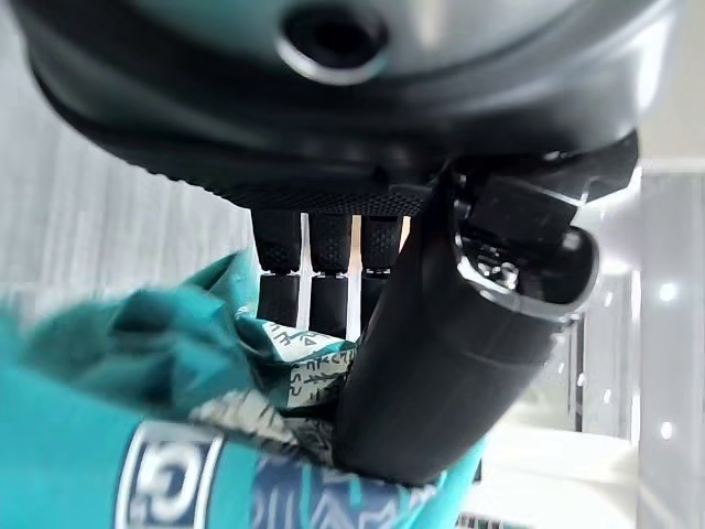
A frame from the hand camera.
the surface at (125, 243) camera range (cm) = 75
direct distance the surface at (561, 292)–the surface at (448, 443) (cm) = 4
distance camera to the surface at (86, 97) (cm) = 5
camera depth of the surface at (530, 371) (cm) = 7
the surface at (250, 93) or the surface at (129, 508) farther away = surface at (129, 508)
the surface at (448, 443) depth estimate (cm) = 7
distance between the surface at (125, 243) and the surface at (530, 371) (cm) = 90
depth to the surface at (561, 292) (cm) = 6
